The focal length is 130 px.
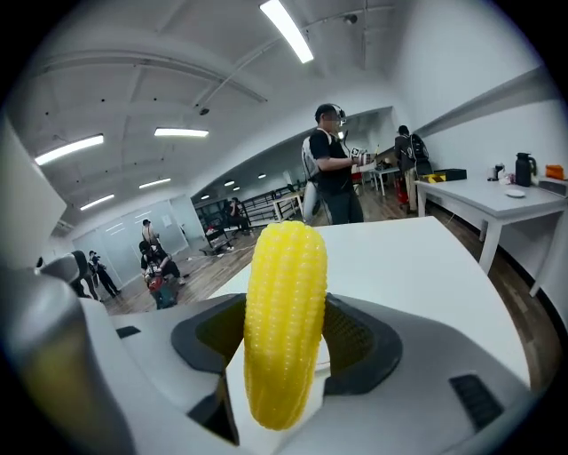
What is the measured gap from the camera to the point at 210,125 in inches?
123.25

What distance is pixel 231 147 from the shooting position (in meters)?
3.74

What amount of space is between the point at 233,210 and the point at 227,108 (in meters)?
2.92

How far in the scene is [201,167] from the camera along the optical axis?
180.21 inches

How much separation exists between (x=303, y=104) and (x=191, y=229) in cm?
650.6

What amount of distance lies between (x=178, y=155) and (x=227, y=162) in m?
2.13

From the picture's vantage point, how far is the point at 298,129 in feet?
9.34

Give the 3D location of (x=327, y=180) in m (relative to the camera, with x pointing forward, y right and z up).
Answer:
(1.159, 0.385, 0.425)

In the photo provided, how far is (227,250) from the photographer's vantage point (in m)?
3.24

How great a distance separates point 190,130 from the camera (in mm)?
2161

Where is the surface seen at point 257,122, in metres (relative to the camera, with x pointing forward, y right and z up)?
(3.114, -0.741, 2.897)

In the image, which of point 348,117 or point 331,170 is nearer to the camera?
point 331,170

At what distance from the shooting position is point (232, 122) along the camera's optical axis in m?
3.31

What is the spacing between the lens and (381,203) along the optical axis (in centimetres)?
286.8

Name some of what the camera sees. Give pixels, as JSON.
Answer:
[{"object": "corn cob", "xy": [285, 319]}]

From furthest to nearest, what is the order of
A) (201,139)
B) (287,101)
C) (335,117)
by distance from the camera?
(201,139), (287,101), (335,117)

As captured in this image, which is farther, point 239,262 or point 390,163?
point 390,163

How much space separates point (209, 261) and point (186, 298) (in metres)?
1.25
